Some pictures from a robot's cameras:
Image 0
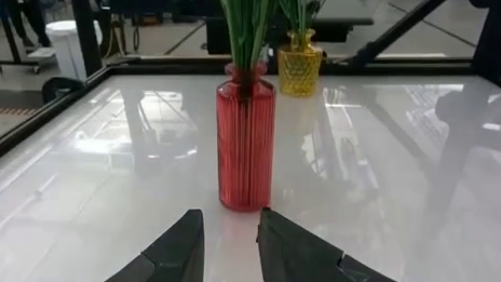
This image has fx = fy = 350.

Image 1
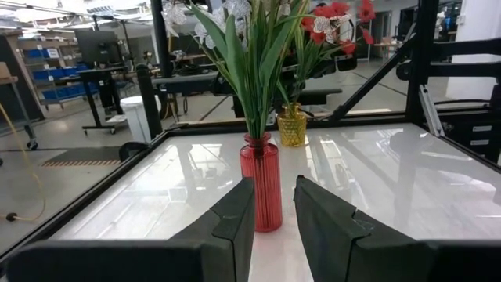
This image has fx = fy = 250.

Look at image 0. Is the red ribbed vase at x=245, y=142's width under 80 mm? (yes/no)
Yes

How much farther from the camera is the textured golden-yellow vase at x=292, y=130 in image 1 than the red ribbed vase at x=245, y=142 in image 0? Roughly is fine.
317 mm

